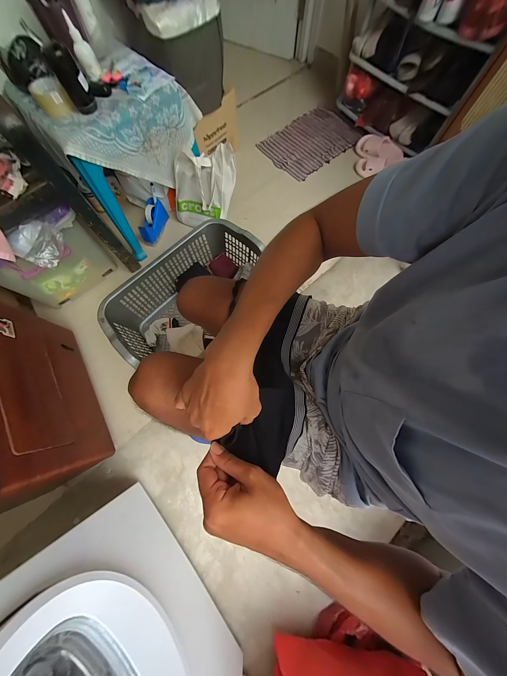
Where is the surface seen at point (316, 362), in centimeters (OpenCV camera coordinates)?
(12.4, 4.7, 42.6)

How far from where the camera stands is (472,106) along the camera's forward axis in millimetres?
917

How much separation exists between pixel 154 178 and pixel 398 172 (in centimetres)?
94.4

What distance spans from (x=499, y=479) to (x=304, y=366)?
11.62 inches

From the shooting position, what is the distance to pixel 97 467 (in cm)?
79.8

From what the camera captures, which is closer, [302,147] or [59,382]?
[59,382]

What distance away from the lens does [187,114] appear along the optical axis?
78.7cm

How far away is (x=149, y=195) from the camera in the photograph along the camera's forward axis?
3.309ft

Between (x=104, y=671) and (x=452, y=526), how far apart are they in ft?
2.17

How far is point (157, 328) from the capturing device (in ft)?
3.02

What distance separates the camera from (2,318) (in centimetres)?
61.9

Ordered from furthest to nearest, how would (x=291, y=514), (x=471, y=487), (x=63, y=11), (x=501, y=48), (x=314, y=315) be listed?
(x=501, y=48), (x=63, y=11), (x=314, y=315), (x=291, y=514), (x=471, y=487)

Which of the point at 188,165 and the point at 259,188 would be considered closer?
the point at 188,165

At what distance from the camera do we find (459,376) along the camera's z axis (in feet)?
0.68

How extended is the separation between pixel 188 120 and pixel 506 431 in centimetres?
116.2

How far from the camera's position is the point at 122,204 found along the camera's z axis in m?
1.11

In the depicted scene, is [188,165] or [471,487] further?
[188,165]

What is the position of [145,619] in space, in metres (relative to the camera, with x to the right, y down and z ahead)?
(-0.232, 0.607, 0.468)

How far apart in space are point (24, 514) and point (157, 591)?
61.0cm

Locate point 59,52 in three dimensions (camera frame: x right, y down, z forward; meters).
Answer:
(-0.498, -0.733, 0.558)

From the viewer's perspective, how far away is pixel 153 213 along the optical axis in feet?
3.31

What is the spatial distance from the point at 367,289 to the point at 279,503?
3.091ft

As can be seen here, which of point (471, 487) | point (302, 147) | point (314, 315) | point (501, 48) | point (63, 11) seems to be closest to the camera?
point (471, 487)
